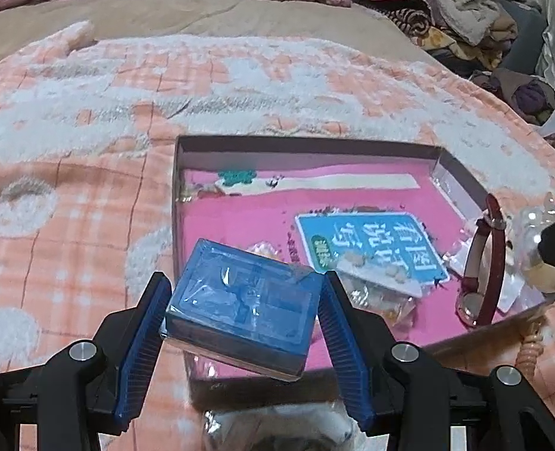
Input: Looking at this photo, would you say the point at (x=343, y=414) is nearer to the camera than the point at (x=198, y=187)? Yes or no?
Output: Yes
Input: How much distance lies between the point at (x=541, y=76) and the point at (x=85, y=156), point to point? (Unit: centimeters)
Output: 207.9
Input: Estimate how far from the lens the point at (x=85, y=156) is. (Unit: centimeters)
Output: 32.3
